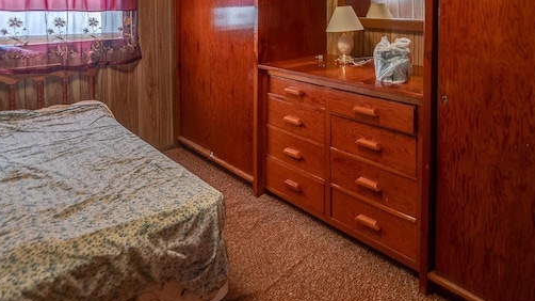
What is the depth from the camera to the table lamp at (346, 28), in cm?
278.7
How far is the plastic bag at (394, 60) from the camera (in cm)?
223.2
